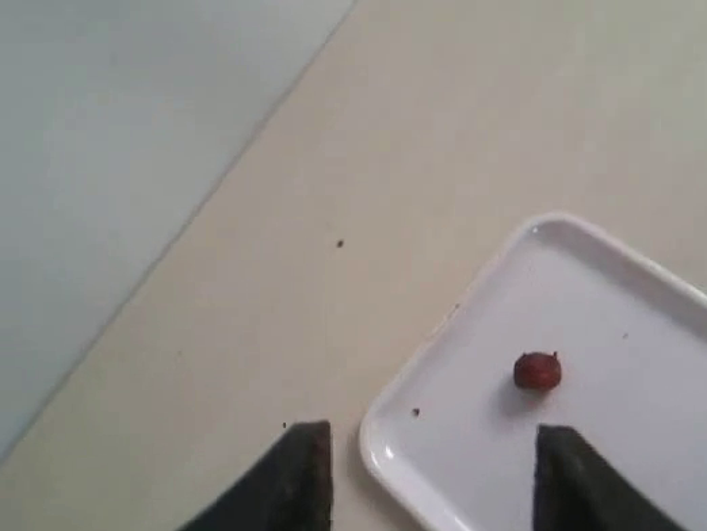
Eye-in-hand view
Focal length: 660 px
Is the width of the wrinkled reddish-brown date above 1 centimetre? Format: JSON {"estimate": true}
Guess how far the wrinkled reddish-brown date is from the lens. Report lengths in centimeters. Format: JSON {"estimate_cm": 35.6}
